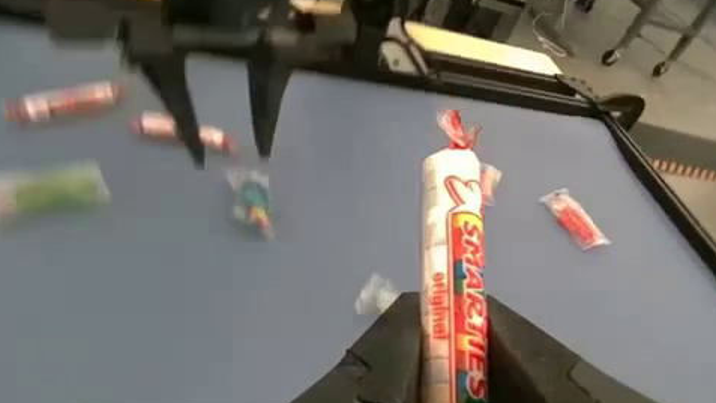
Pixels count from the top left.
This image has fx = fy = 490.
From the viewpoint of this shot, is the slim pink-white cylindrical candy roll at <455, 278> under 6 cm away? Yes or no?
No.
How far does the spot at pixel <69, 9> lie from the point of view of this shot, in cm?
Around 26.8 cm.
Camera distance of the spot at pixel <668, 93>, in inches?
Around 130.3 in.
